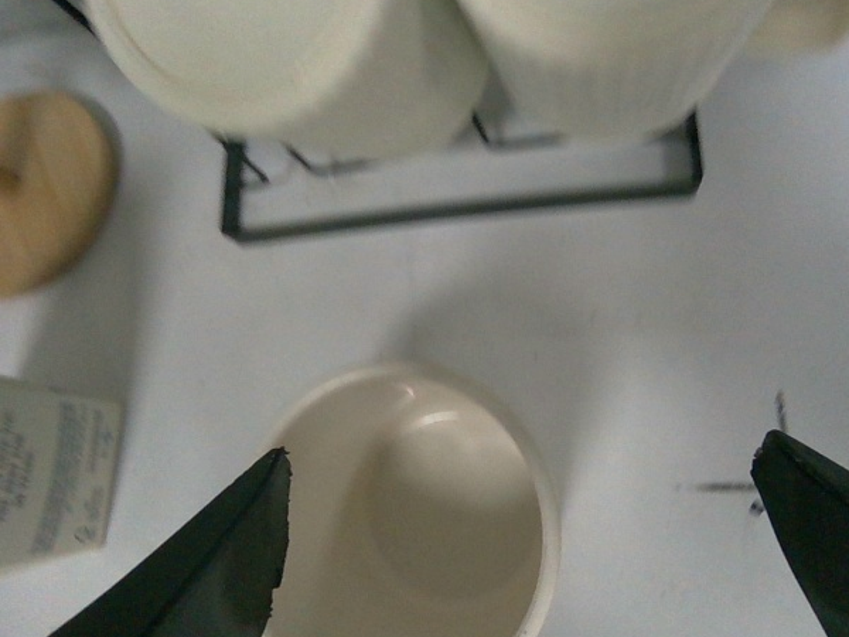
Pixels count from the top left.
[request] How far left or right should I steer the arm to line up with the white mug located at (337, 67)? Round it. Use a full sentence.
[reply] The side offset from the fingertips to the white mug located at (337, 67) works out to 3 centimetres left.
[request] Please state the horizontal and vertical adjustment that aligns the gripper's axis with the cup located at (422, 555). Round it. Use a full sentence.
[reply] To center the cup located at (422, 555) on the tool axis, the gripper moves 2 centimetres left and 13 centimetres down.
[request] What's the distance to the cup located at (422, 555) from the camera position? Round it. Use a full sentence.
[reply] The z-distance from the camera to the cup located at (422, 555) is 23 centimetres.
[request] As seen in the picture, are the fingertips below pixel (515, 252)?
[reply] Yes.
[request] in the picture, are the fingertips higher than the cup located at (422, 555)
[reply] Yes.
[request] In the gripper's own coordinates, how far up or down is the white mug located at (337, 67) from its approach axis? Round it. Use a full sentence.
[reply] For the arm to point straight at the white mug located at (337, 67), its up/down shift in the gripper's frame is 6 centimetres up.
